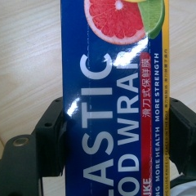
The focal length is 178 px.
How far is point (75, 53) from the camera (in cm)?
8.3
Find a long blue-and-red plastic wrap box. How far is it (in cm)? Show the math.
Position in the image: (113, 101)
Opposite edges: (63, 98), (169, 98)
Apparent span = 169 - 63 = 106 px
Actual span ≈ 5.1 cm
Distance from the camera = focal length · actual span / apparent span = 178 · 5.1 / 106 = 8.6 cm
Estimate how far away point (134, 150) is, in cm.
8.4
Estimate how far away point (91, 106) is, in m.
0.083
